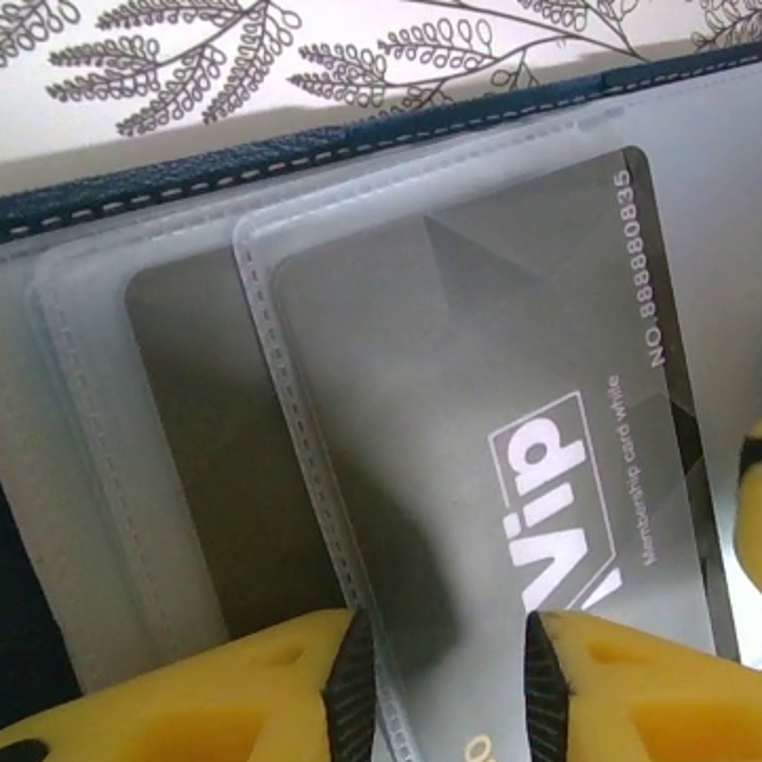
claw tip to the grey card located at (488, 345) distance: 0.04 m
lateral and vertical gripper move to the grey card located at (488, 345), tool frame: 0.01 m right, 0.03 m up
